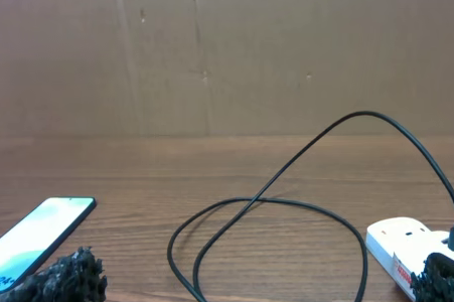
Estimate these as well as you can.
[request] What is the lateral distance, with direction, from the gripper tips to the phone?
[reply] 10.8in left.
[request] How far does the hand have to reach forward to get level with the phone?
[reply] ~8.1in.
